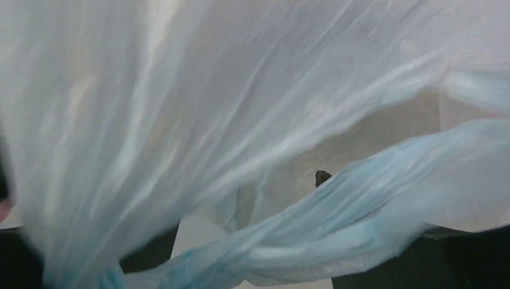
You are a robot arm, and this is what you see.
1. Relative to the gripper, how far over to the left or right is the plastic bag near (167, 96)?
94 mm to the left, more or less.
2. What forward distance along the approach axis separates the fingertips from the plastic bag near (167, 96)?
138 mm or so.
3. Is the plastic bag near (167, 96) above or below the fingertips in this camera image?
In the camera image, the plastic bag near (167, 96) is above the fingertips.
